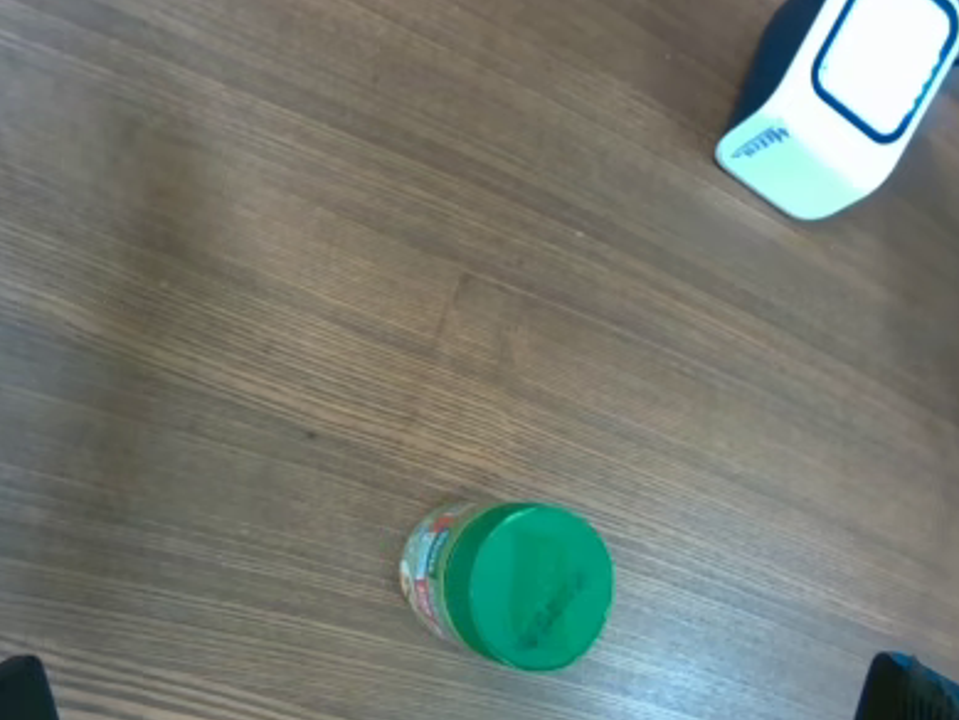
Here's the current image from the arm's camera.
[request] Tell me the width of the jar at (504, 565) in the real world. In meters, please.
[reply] ~0.061 meters
